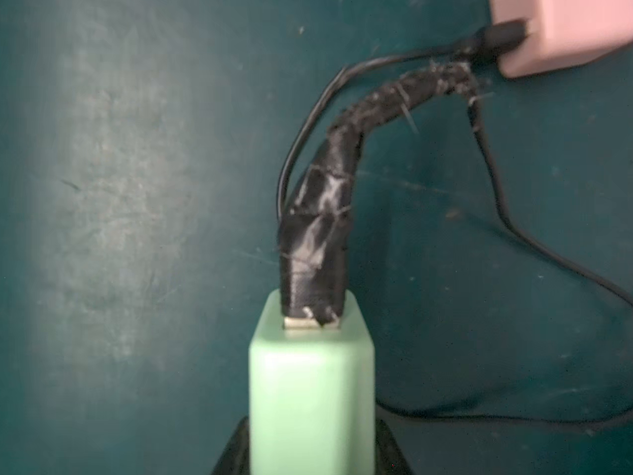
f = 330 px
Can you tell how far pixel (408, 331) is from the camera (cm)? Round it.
14 cm
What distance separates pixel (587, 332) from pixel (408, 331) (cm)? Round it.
8 cm
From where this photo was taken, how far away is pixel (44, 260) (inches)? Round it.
5 in
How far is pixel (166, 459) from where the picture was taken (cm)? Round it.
13 cm
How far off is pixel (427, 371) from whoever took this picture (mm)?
142 mm
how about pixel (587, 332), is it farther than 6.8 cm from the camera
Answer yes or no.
yes
